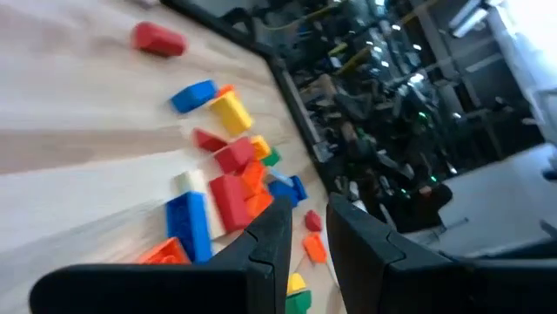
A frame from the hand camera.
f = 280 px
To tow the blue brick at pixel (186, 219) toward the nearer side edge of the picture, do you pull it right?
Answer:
no
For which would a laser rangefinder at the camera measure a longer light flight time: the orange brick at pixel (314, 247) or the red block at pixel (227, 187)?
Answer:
the orange brick
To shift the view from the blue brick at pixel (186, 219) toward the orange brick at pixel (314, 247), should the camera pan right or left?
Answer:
right
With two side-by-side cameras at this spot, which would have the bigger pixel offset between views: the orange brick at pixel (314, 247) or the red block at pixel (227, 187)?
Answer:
the red block
